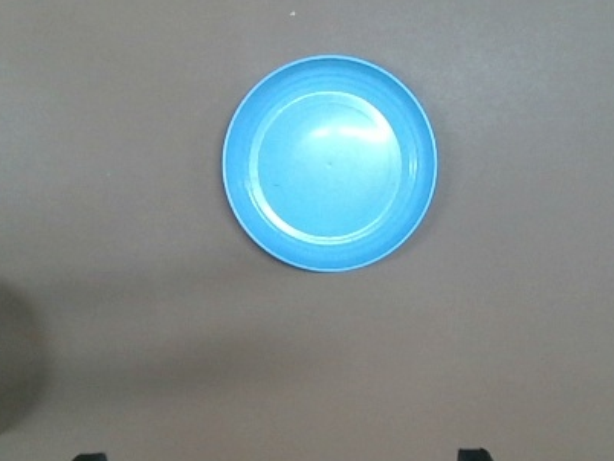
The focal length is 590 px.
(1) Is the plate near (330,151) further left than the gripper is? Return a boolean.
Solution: false
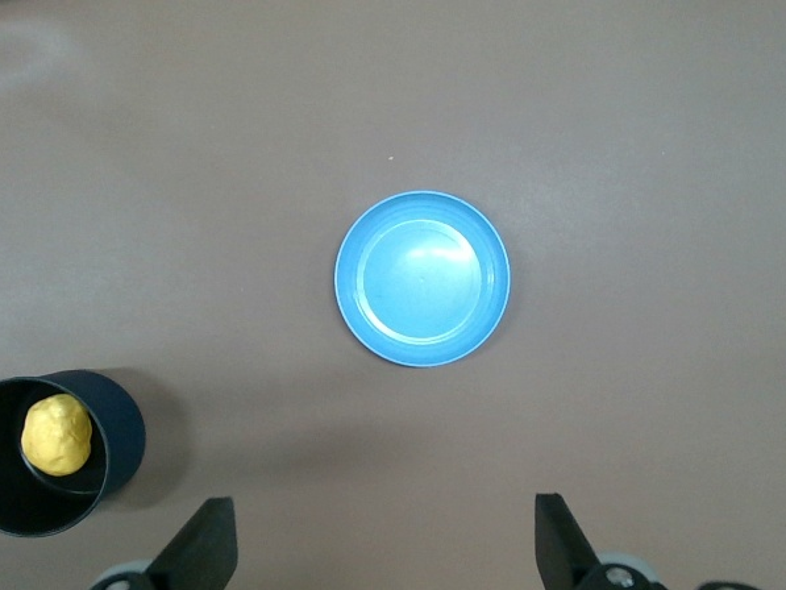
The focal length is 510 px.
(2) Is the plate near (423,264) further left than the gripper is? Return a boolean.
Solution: false
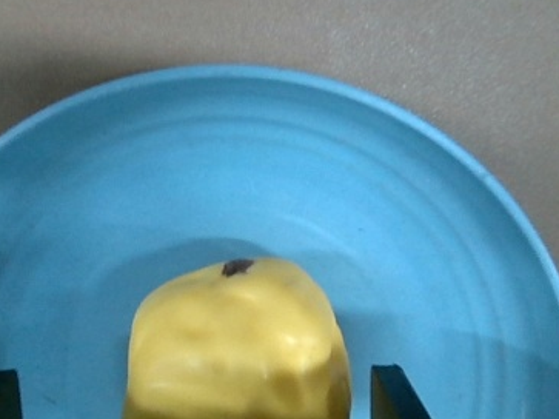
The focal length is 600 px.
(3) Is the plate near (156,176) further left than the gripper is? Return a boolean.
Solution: true
